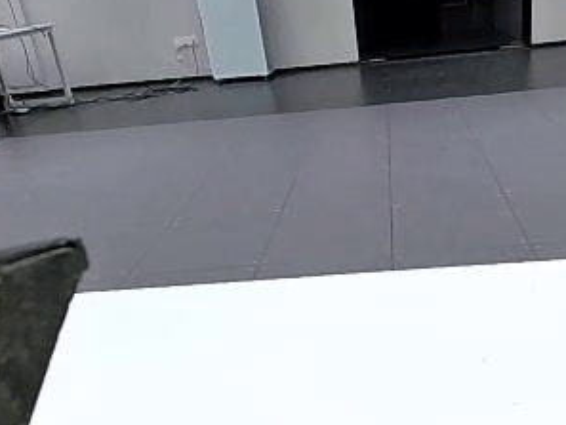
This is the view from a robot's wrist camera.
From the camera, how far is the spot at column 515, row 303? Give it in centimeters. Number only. 41.4
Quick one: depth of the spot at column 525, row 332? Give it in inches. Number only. 15.0
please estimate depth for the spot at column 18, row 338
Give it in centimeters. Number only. 8.9
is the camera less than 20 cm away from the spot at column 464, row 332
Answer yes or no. No
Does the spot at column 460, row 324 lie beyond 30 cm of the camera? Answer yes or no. Yes
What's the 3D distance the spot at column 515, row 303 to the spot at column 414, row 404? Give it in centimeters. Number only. 12.8
